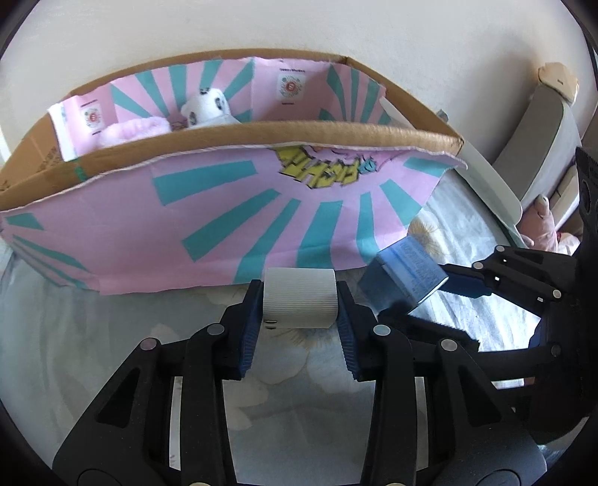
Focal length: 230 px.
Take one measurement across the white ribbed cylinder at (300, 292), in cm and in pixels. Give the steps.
Real size ≈ 3.1 cm
Edge pixels: (300, 268), (300, 328)
Size in pixels = 328 − 268 = 60 px
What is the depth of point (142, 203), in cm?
8.4
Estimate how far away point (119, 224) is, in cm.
8.7
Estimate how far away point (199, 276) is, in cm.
14.0
